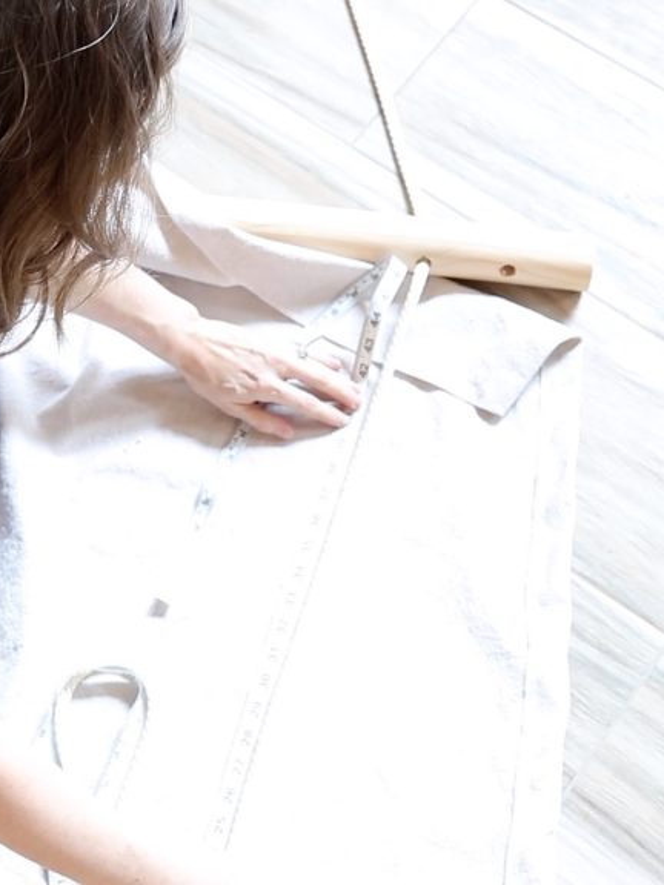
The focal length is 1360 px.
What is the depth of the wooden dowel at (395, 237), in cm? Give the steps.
Edges: (210, 215), (590, 259)
Real size ≈ 35.5 cm
Size in pixels = √((590 - 210)² + (259 - 215)²) = 383 px
Distance = focal length × real size / size in pixels = 1360 × 35.5 / 383 = 126.1 cm
